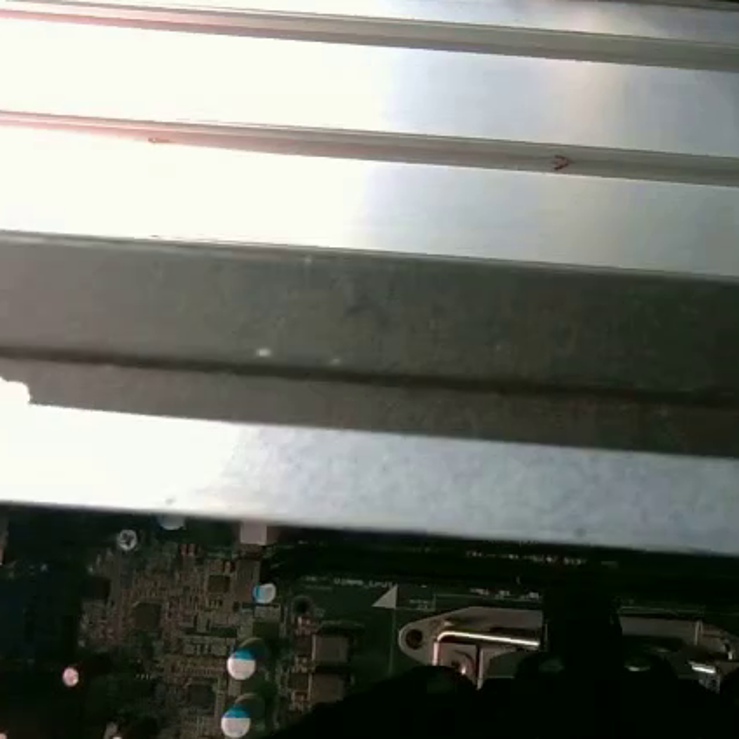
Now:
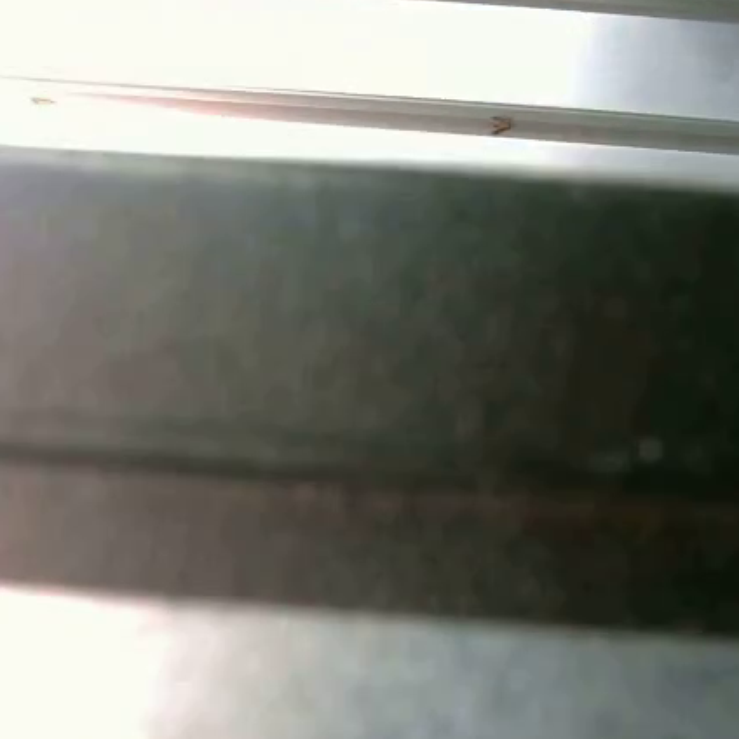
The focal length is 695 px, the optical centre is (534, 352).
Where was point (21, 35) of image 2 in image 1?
[147, 86]
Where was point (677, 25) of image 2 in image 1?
[717, 77]
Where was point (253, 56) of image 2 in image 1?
[349, 103]
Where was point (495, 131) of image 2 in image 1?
[556, 168]
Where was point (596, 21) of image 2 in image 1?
[648, 73]
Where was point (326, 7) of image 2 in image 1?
[412, 61]
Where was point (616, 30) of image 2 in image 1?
[664, 81]
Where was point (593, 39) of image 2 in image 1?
[645, 88]
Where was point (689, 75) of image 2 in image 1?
[728, 121]
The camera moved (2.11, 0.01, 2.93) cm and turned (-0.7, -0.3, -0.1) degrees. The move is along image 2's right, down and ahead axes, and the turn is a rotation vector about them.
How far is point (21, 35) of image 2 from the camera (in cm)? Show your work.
Match in image 1: (147, 86)
Lens distortion: too large to triangulate
Estimated depth ~ 19.8 cm
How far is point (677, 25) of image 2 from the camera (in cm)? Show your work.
Match in image 1: (717, 77)
Lens distortion: small
Corrected for the turn = (717, 77) rotated by (0.7, 0.3, 0.1) degrees = (722, 67)
Shift in x = 722 - 677 = 45 px
Pixels from centre = 722 - 534 = 188 px
Depth = (focal length * move right - pixels from centre * move ahead) / shift = (695 * 2.11 - 188 * 2.93) / 45 = (1466.45 - 550.84) / 45 = 915.61 / 45 = 20.3 cm
